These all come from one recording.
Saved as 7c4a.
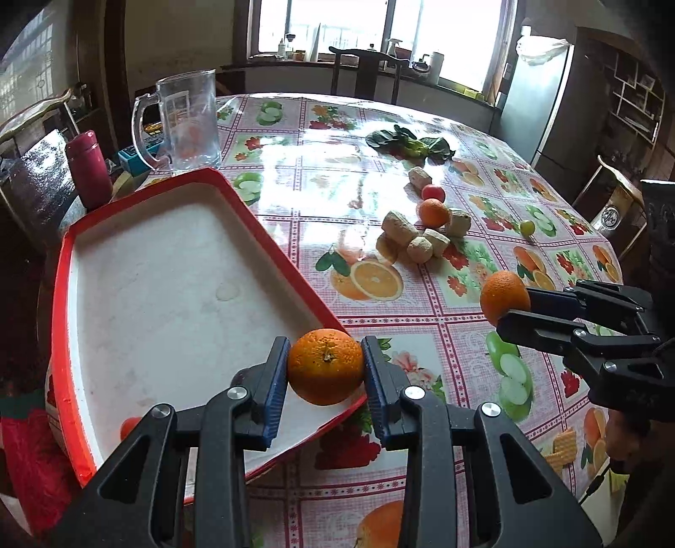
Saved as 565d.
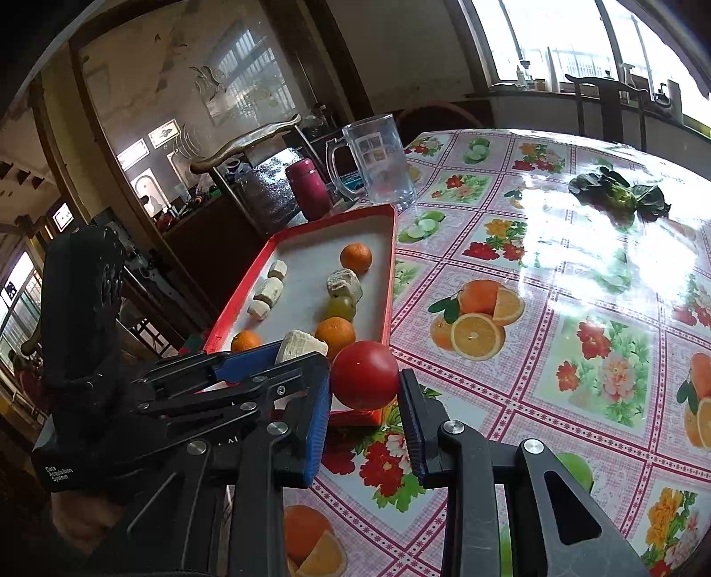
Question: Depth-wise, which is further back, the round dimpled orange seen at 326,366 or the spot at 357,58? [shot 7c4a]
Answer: spot at 357,58

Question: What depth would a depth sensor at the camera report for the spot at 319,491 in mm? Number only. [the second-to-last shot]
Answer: 115

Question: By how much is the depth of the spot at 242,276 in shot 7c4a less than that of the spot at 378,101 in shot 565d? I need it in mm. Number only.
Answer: 1295

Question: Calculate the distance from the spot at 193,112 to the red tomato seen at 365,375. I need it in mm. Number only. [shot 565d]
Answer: 1881

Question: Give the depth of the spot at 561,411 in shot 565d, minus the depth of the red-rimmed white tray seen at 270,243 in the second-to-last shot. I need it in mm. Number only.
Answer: -67

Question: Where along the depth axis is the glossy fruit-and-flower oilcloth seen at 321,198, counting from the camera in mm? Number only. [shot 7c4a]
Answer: 300

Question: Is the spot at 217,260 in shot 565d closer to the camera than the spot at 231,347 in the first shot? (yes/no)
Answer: No.

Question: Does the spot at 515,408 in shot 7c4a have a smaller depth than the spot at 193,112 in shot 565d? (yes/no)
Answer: Yes.

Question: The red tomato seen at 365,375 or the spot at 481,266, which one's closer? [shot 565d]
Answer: red tomato seen at 365,375

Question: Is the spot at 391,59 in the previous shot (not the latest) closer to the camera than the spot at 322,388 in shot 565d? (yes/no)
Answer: No.

